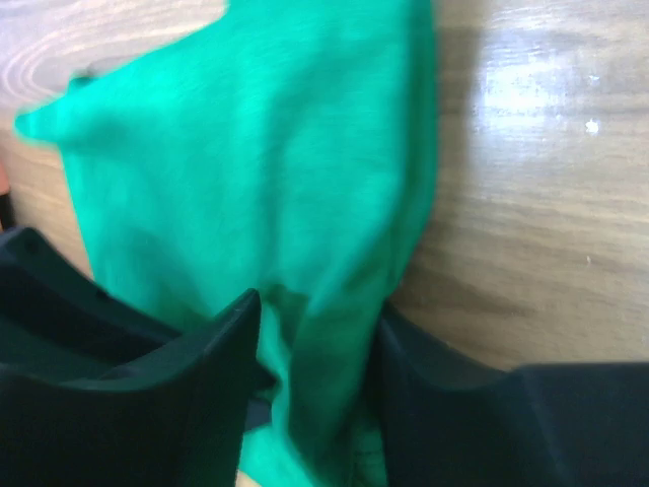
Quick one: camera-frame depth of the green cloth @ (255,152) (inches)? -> About 5.6 inches from the camera.
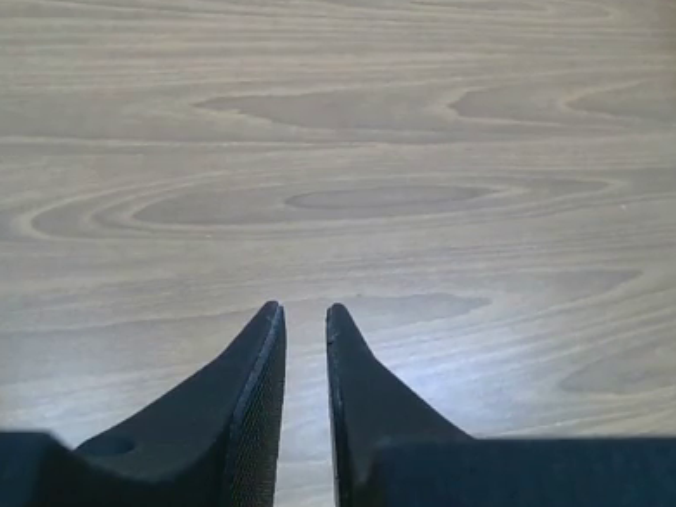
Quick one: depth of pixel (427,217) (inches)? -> About 18.4 inches from the camera.
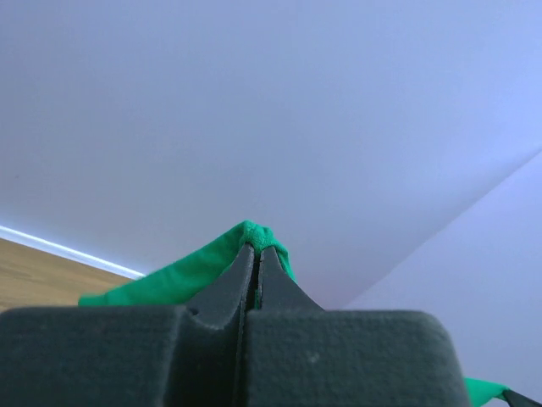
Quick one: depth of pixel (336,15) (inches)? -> About 22.5 inches from the camera.
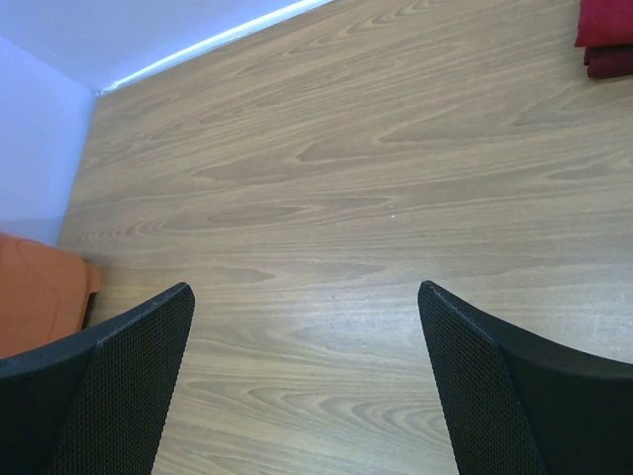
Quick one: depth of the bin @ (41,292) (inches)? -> About 21.1 inches from the camera.
